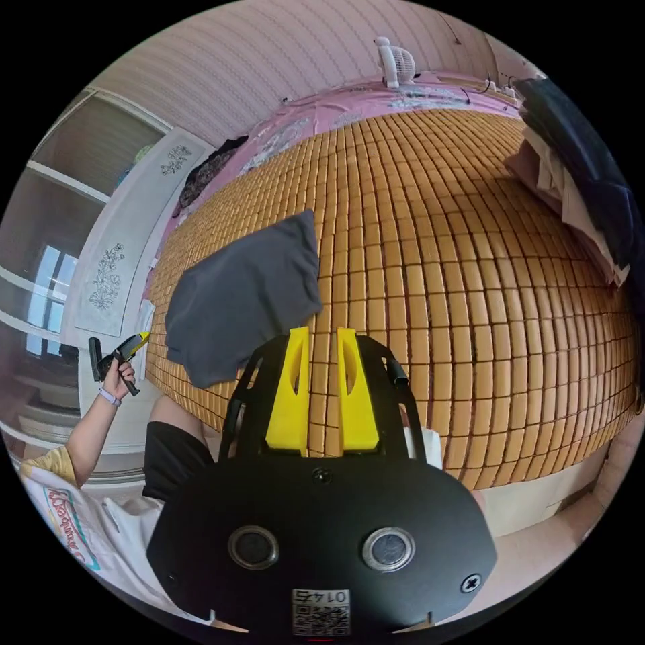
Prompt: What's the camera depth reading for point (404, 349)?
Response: 0.188 m

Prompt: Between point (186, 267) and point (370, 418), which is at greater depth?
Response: point (186, 267)

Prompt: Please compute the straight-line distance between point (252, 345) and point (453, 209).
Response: 0.355 m

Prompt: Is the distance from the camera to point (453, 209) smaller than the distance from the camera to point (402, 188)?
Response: yes

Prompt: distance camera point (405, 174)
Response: 0.233 m

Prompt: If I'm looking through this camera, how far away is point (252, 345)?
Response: 0.281 m

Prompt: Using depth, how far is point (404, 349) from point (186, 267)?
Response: 0.678 m

